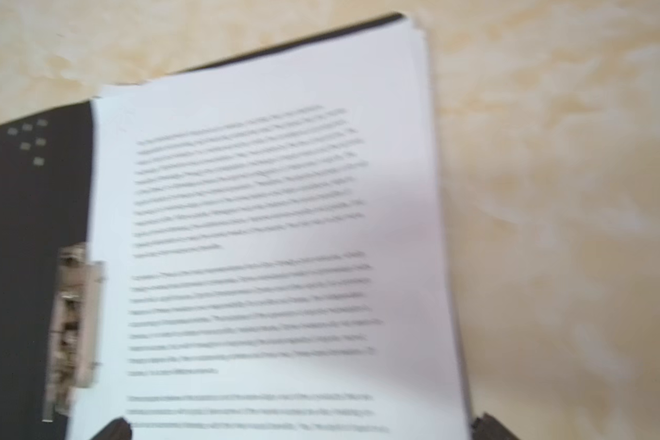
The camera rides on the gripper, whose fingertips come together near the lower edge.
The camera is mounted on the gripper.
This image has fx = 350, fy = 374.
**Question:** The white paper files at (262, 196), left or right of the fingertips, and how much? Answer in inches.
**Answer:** 0.8in left.

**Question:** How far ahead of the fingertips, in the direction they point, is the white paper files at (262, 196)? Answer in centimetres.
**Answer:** 13.5cm.

